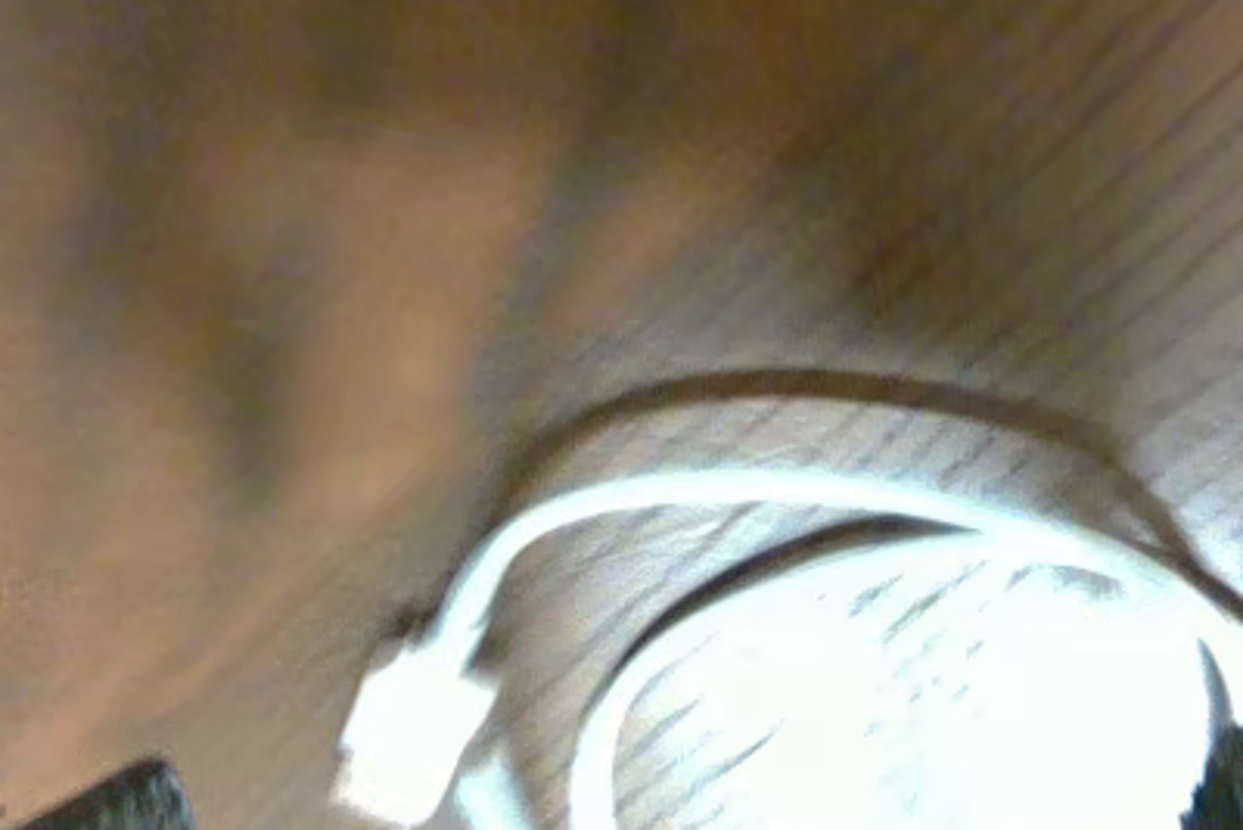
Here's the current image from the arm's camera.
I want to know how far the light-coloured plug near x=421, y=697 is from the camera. Maybe 5.2 inches.
